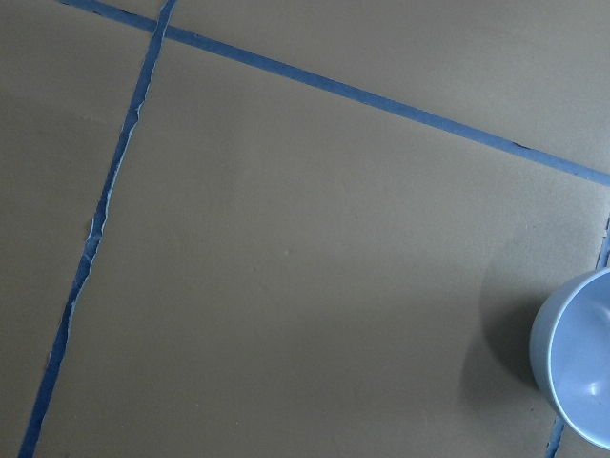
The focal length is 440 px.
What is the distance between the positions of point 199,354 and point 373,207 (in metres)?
0.175

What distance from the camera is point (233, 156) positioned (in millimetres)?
340

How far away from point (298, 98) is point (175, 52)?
9.9 cm

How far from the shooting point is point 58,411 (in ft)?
1.049

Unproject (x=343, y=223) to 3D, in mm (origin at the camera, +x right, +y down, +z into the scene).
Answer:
(30, -6, 349)

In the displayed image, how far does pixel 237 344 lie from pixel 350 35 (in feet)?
0.845

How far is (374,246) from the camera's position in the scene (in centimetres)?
35.1

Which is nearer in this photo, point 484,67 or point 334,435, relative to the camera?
point 334,435

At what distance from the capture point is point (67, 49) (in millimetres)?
328

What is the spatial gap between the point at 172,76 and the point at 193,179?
0.080 metres

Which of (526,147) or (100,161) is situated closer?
(100,161)

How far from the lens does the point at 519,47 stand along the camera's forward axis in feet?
1.214

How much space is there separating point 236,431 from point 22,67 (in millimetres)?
313

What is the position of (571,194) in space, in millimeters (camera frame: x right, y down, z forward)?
(224, -32, 372)

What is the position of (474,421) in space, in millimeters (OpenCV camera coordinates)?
(136, 153, 356)

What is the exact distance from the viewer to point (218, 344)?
0.335m

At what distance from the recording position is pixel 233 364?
33.6 centimetres

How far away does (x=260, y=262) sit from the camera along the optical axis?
341mm

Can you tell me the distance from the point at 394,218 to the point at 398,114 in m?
0.084

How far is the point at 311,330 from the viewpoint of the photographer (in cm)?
34.4

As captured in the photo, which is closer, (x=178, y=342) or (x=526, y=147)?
(x=178, y=342)
